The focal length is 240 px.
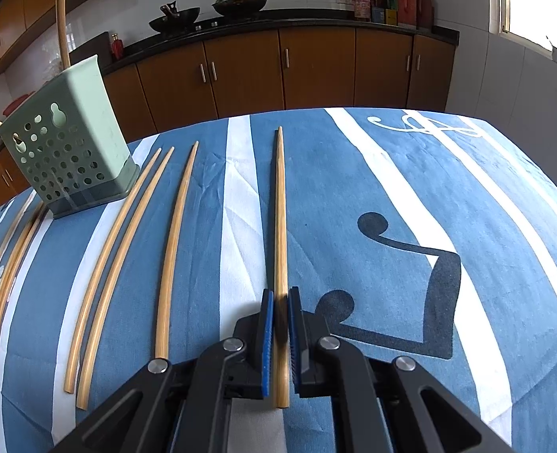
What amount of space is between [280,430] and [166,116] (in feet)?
4.834

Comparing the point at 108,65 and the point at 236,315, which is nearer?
the point at 236,315

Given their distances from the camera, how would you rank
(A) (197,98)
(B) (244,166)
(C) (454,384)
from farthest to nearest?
(A) (197,98) > (B) (244,166) > (C) (454,384)

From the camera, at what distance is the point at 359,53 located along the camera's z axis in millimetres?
1058

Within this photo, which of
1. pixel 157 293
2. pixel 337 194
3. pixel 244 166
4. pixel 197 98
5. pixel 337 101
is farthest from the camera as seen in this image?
pixel 337 101

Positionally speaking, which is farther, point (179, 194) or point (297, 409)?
point (179, 194)

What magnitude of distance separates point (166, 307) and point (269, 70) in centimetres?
131.6

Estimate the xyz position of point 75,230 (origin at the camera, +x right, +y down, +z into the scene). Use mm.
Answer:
(-207, 2, 187)

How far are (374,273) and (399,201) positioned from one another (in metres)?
0.076

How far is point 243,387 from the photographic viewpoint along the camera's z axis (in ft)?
0.209

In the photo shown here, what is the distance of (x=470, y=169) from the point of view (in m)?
0.210

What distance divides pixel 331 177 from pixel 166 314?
6.45 inches

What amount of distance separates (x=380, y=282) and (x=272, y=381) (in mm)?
82

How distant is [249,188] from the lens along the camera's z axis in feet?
0.655

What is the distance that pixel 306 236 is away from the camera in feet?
0.528

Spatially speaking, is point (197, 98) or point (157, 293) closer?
point (157, 293)

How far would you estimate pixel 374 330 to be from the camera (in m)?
0.113

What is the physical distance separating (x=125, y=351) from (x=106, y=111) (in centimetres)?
20.9

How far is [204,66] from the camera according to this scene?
1032 mm

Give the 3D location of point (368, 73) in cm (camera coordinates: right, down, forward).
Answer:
(51.7, -89.1, 115.1)

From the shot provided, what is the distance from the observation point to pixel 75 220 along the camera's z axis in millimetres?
199

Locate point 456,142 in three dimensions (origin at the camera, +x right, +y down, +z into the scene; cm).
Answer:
(24.1, -11.7, 25.4)

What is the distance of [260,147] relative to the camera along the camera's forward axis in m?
0.245
